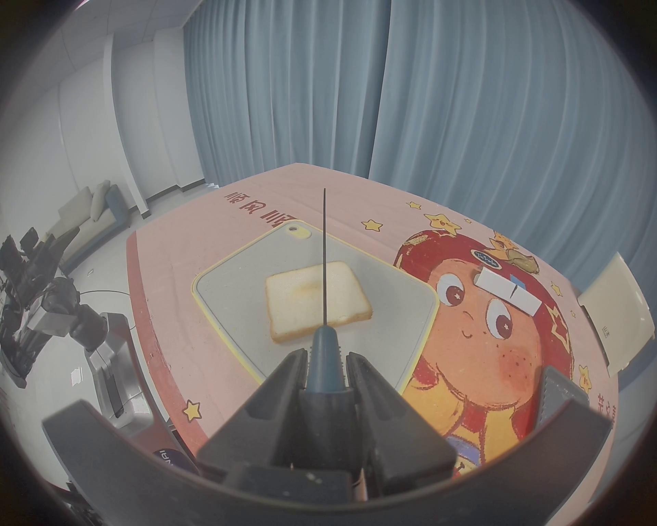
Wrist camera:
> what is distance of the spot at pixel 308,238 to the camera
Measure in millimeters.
263mm
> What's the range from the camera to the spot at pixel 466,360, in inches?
5.5in
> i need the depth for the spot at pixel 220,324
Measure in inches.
6.3in
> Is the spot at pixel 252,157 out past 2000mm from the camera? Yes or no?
No
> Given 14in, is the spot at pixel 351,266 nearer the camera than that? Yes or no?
Yes
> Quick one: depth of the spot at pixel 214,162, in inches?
79.9in
